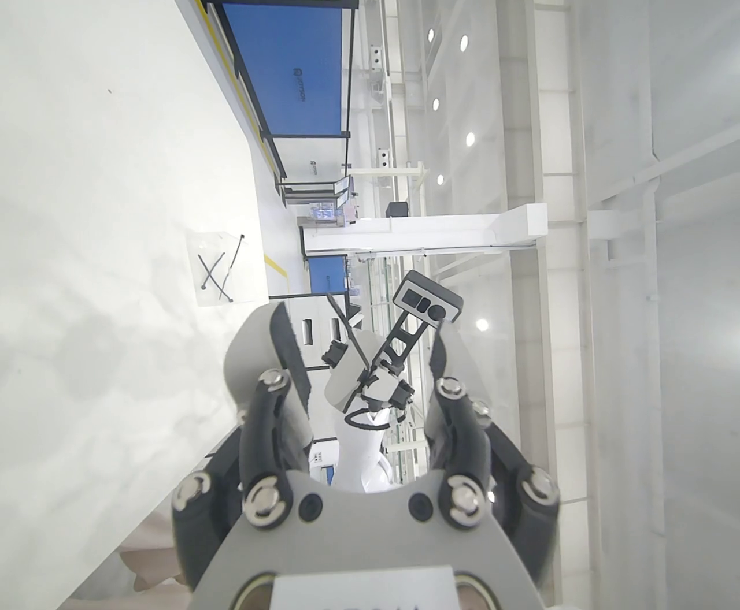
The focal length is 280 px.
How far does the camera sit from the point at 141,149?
0.833 feet

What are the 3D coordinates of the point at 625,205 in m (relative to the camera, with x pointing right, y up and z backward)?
(2.454, 1.102, -2.392)

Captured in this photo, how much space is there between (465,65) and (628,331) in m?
4.044

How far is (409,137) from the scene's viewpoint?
4674 mm

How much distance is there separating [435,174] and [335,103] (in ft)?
7.779

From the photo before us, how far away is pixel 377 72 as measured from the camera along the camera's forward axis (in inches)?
167.67

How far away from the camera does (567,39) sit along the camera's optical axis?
2.759m

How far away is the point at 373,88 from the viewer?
4311mm

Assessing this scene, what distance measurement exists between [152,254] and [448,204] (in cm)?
478.6

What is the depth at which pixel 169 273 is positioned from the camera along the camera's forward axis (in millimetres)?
287

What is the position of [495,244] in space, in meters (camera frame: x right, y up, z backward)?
(1.677, 0.988, -3.332)

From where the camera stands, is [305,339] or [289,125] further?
[289,125]

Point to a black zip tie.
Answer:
(348, 329)

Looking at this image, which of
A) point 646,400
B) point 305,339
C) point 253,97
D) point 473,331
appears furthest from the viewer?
point 473,331

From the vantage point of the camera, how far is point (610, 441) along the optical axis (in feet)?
8.339

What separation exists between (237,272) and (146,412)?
1.000 feet

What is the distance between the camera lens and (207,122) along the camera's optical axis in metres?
0.403

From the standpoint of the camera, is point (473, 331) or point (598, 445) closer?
point (598, 445)
